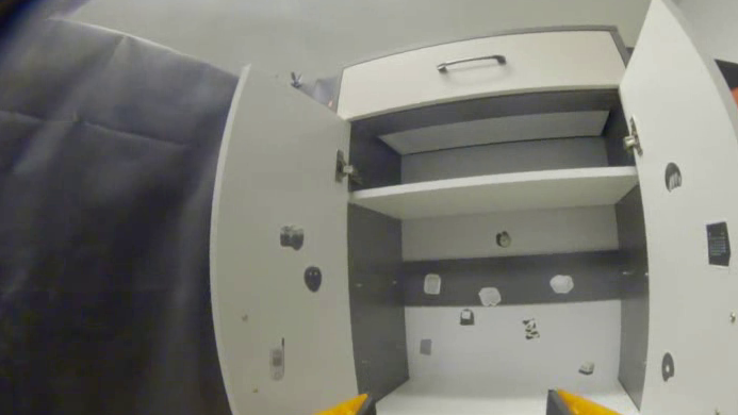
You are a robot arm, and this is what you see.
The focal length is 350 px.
Is the metal drawer handle @ [473, 62] or is the white cabinet @ [498, 217] the farther one from the camera? Answer in JSON. -> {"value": "white cabinet"}
Which sits closer to the camera, the point at [186, 297] or the point at [416, 169], in this frame? Answer in JSON. -> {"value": "point at [186, 297]"}
Taking the point at [662, 33] as the closer one, how much farther is the point at [610, 195]? Use cm. Answer in JSON. -> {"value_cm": 29.2}
Is the point at [478, 362] set back farther from the camera than the point at [732, 237]? Answer in JSON. -> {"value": true}
Say whether the point at [177, 235] is located less than 30cm from the camera that shot this. Answer in JSON. -> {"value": false}
